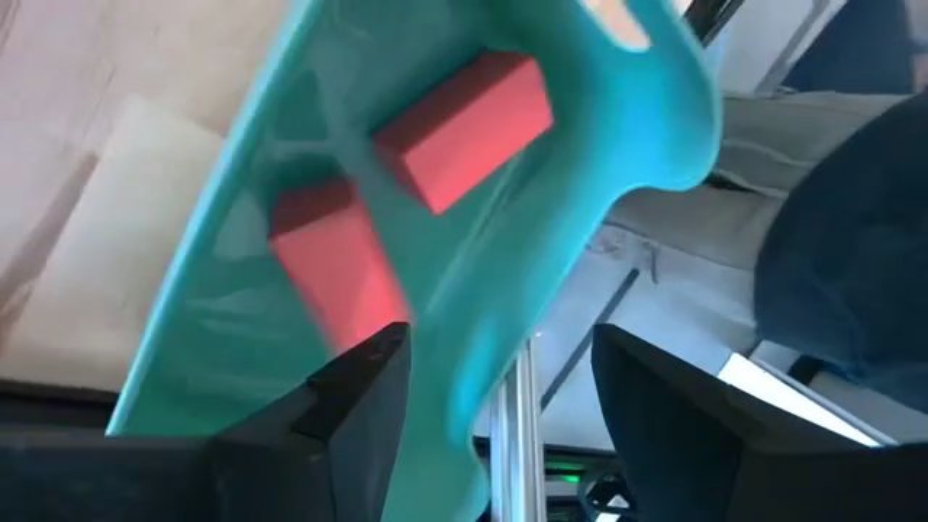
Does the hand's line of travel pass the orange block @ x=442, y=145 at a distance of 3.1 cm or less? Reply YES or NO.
NO
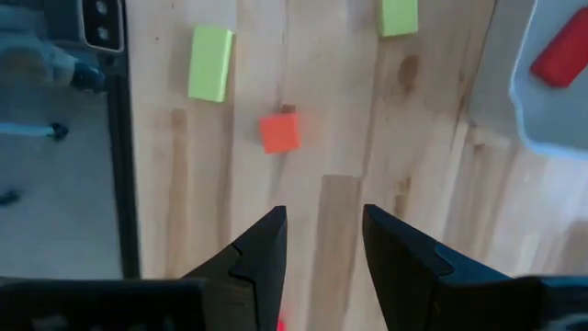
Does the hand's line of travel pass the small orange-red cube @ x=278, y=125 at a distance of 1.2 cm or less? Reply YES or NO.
NO
